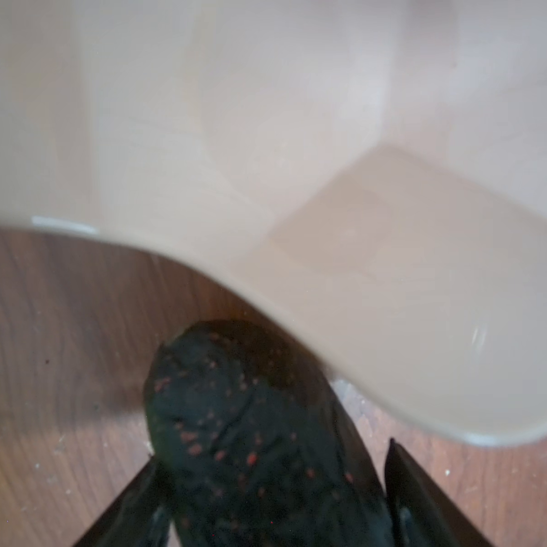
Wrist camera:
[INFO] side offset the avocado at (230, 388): left: 0.011 metres
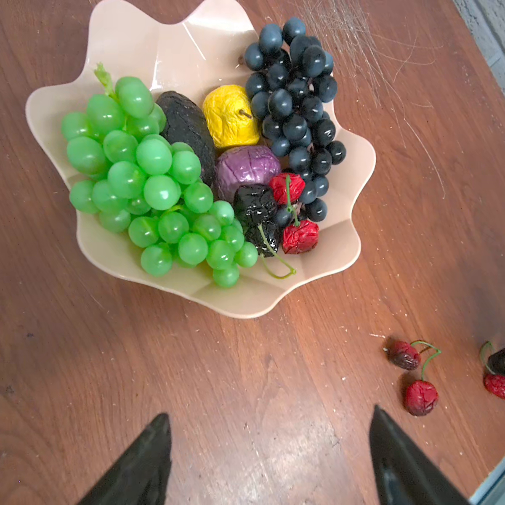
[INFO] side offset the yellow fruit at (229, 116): left: 0.032 metres
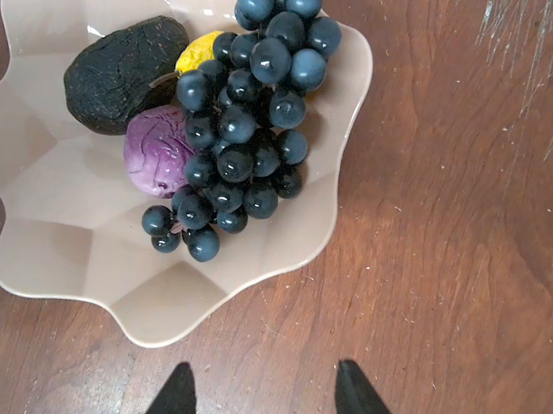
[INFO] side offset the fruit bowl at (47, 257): left: 0.132 metres
